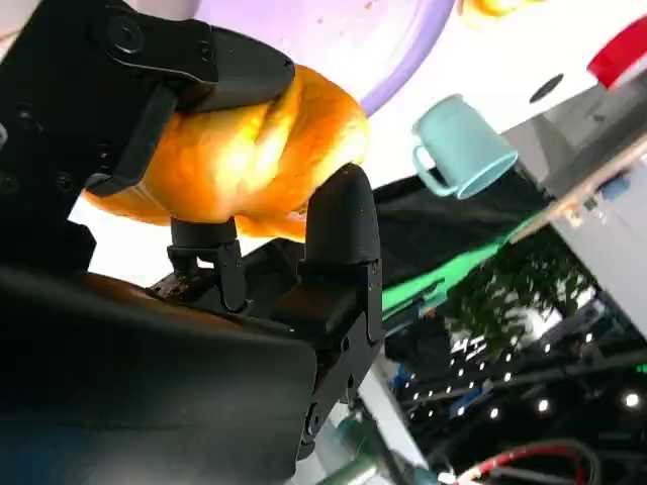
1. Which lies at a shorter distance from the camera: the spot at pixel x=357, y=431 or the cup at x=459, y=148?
The cup at x=459, y=148, I think.
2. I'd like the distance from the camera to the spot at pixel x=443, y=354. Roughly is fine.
Close to 341 centimeters.
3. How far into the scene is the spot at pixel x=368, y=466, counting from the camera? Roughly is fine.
124 centimeters, roughly.
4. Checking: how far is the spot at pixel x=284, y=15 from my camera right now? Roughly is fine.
Maybe 23 centimeters.
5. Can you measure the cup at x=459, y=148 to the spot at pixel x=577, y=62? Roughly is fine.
approx 29 centimeters
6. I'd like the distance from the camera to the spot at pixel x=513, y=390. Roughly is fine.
Its depth is about 507 centimeters.
